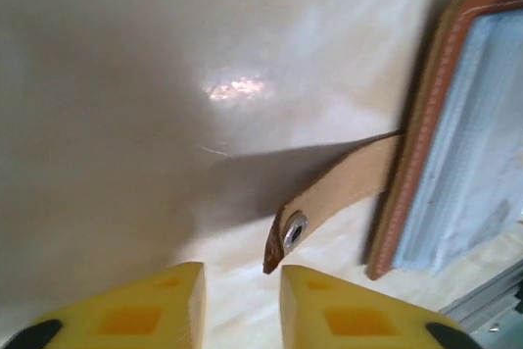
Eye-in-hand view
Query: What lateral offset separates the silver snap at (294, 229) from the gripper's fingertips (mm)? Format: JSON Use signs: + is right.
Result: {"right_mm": 13}
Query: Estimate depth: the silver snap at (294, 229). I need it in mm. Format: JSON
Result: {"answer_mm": 103}
